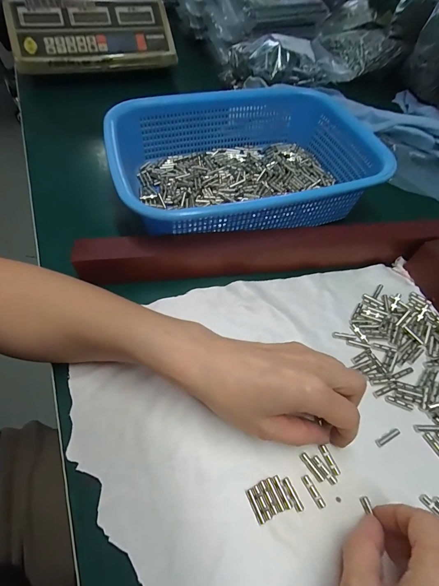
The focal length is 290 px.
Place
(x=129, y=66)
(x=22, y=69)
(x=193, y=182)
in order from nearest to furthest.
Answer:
(x=193, y=182) < (x=22, y=69) < (x=129, y=66)

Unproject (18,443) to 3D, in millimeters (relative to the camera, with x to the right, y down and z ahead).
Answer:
(-252, 188, 368)

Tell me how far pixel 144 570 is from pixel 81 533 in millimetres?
45

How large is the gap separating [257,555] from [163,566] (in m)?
0.057

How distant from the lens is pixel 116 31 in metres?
0.485

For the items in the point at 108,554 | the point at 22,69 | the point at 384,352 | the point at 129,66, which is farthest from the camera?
the point at 129,66

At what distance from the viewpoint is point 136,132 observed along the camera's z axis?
360 mm

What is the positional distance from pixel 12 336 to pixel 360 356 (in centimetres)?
28.0

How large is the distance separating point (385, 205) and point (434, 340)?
21.0cm

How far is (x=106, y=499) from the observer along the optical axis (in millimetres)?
193

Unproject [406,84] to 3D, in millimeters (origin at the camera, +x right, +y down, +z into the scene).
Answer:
(332, -368, 520)

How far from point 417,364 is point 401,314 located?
4.9cm

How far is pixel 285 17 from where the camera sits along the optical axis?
0.505 metres

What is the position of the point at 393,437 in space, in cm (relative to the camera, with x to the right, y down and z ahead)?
(13.2, 11.0, 22.4)

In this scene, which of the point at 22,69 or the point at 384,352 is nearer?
the point at 384,352

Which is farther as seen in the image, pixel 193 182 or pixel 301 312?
pixel 193 182

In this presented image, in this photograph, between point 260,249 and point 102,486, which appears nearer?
point 102,486

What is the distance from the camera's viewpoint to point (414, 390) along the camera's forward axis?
0.795 ft

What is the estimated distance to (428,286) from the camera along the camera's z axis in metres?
0.294

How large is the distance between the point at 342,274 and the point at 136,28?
1.767 feet

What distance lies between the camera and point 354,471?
8.32 inches

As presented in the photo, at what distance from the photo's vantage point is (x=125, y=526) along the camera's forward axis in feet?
0.609

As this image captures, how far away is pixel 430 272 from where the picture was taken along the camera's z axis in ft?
0.948
